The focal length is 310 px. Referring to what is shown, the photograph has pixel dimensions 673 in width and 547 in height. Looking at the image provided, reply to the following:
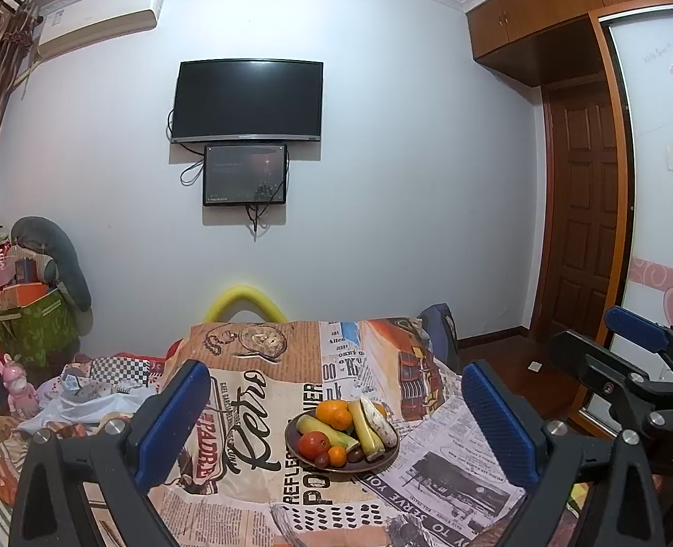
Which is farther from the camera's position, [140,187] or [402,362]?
[140,187]

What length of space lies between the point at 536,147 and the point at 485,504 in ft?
7.951

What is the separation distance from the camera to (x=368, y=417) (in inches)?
17.45

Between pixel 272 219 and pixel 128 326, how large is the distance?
982 mm

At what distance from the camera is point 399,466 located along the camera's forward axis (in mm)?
411

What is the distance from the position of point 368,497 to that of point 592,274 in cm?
203.7

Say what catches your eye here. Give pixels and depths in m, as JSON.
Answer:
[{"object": "orange", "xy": [334, 414], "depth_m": 0.476}, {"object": "dark round plate", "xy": [348, 468], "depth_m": 0.397}, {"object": "newsprint tablecloth", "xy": [257, 506], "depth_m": 0.323}, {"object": "green-yellow banana", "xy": [369, 432], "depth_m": 0.437}, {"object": "red tomato", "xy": [314, 444], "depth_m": 0.406}]

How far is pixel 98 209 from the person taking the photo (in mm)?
1184

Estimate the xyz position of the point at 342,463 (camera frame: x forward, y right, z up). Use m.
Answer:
(0.396, 0.008, -0.287)

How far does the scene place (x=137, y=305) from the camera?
4.418 ft

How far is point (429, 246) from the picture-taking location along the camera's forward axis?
1744mm

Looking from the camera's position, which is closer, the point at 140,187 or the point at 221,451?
the point at 221,451

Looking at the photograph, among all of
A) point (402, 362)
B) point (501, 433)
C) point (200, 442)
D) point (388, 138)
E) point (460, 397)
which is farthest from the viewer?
point (388, 138)

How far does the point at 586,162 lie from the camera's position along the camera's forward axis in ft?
4.735

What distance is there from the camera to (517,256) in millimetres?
1990

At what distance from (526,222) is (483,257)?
1.733ft

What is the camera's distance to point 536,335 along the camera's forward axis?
1999 mm

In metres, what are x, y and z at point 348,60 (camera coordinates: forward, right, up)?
(1.373, 0.062, 1.160)
